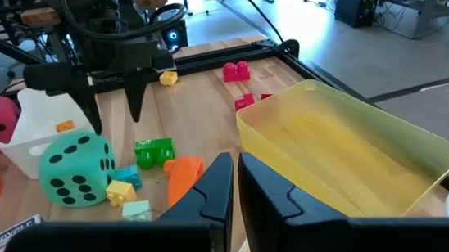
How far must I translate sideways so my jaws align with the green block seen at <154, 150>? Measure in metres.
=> left: 0.108
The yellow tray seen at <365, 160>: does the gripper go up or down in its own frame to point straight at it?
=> down
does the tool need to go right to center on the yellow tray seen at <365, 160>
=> Yes
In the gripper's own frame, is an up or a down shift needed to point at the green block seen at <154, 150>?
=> down
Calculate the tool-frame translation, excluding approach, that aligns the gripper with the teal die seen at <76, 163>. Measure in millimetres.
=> left: 190 / down: 116
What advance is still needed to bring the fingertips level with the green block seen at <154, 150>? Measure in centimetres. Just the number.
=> 29.1
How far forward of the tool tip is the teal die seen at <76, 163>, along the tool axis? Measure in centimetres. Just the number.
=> 20.9
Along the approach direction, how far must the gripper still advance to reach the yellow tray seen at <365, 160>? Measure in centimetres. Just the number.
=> 27.3
